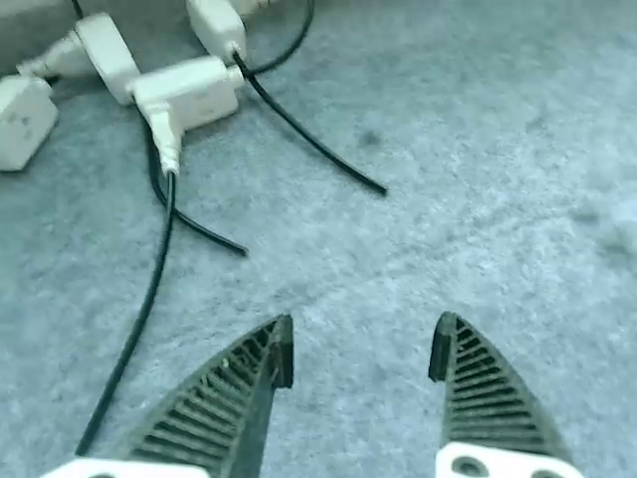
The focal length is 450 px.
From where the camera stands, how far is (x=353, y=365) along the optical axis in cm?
18.1

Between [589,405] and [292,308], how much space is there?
122 mm

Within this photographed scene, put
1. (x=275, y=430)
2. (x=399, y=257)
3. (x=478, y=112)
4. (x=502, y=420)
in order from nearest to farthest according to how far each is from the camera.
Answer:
(x=502, y=420), (x=275, y=430), (x=399, y=257), (x=478, y=112)

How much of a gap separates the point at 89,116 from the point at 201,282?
0.136m

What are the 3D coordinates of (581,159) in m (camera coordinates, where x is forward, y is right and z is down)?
(0.228, 0.127, -0.040)

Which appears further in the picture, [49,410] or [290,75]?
[290,75]

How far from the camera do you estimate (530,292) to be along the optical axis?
0.635ft

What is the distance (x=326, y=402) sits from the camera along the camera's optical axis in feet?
0.575

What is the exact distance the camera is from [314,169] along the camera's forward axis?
0.766 feet

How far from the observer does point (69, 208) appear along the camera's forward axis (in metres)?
0.229

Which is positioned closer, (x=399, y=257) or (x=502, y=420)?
(x=502, y=420)

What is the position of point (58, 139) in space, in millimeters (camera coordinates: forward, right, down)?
(253, -153, -56)

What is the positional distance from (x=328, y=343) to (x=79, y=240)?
13.2 centimetres

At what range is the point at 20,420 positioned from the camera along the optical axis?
6.99 inches

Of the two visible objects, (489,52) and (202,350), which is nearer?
(202,350)

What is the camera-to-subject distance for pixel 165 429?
8.4cm

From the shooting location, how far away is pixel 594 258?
0.200 metres

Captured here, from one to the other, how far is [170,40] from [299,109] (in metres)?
0.109

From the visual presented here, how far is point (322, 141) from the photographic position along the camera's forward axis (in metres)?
0.242

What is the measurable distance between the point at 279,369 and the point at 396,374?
3.18 inches

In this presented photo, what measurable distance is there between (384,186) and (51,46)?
9.68 inches

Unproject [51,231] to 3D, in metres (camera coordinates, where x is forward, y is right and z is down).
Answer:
(0.222, -0.138, -0.004)

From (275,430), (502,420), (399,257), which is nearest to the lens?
(502,420)
